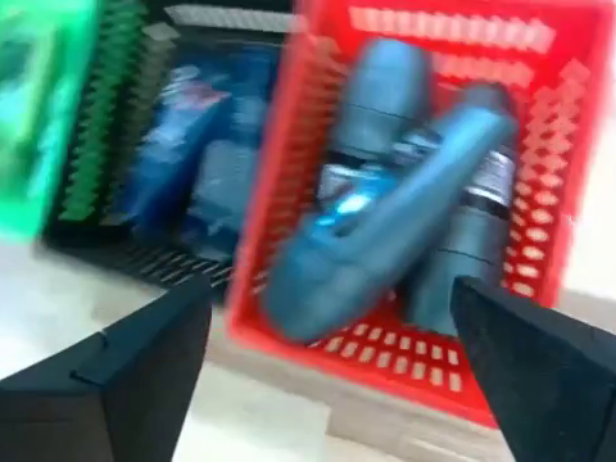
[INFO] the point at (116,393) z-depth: 6.1 cm
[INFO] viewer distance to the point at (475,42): 18.0 cm
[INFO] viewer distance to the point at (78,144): 20.8 cm
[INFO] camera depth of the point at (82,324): 25.8 cm
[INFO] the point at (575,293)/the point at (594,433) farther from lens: the point at (575,293)
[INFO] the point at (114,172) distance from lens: 23.0 cm
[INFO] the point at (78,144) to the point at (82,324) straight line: 11.6 cm
